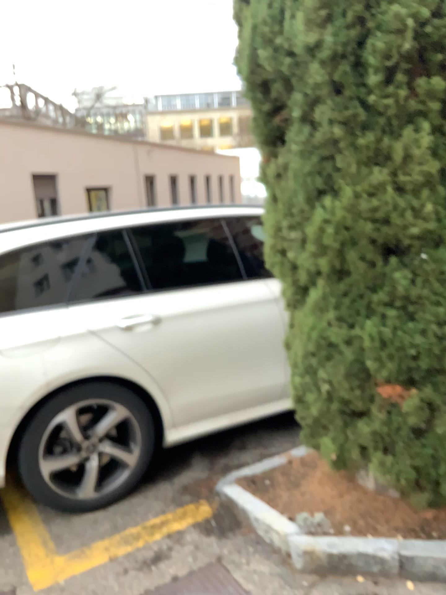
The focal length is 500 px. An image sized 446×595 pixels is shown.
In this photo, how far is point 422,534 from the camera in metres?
2.00

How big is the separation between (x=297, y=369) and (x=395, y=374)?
1.48ft

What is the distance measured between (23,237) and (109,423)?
102cm

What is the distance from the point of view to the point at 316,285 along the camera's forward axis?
1.93 metres

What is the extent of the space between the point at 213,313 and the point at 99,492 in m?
1.07

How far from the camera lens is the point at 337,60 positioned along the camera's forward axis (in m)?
1.58

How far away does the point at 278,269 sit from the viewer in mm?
2107

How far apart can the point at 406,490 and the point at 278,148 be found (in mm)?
1438

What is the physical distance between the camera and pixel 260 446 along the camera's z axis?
3.02 meters

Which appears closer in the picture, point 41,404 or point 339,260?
point 339,260

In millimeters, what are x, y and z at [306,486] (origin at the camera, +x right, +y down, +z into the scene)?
(404, 929, 2408)

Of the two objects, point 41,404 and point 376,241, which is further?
point 41,404

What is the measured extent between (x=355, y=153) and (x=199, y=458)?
2.03 meters

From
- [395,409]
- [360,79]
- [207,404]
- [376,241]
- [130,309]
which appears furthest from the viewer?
[207,404]

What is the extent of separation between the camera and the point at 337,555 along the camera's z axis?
185 centimetres

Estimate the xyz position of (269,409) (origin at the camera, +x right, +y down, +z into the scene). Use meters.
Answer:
(0.27, 0.68, 2.91)

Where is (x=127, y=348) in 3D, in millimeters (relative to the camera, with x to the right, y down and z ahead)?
(-465, 284, 2488)

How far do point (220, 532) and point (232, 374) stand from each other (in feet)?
2.69

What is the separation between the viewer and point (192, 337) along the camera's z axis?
8.68 feet

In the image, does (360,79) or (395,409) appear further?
(395,409)

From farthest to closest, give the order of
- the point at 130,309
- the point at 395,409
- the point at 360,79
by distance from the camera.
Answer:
the point at 130,309 > the point at 395,409 > the point at 360,79

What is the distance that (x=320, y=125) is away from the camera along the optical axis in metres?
1.68

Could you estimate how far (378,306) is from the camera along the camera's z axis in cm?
175
